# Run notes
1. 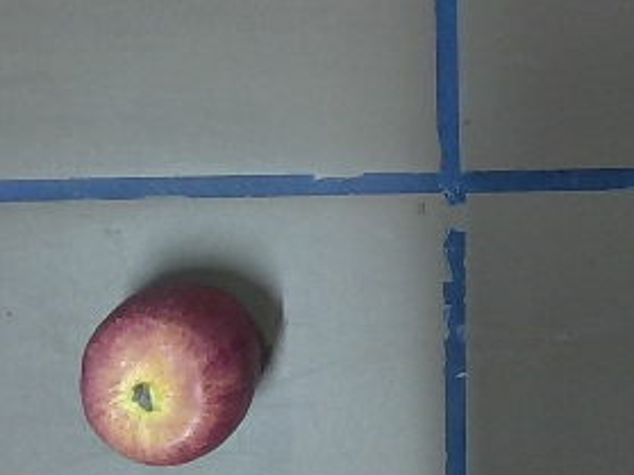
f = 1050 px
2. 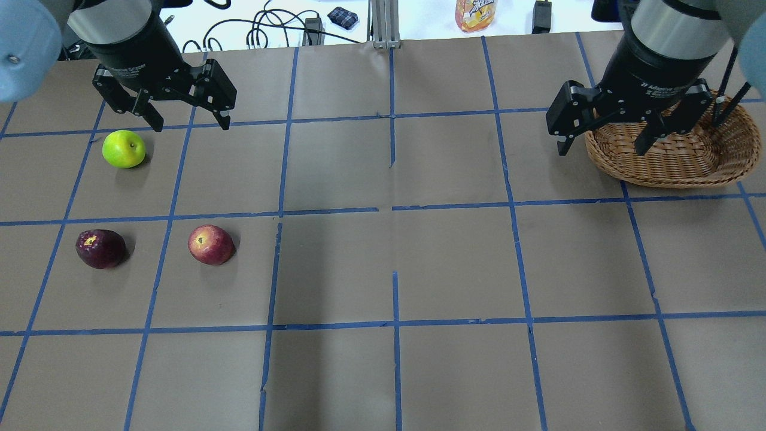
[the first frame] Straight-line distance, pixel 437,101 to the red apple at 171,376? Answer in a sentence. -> It's about 16.9 cm.
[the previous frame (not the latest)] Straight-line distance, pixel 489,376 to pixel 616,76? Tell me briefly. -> Best guess: 15.0 cm.
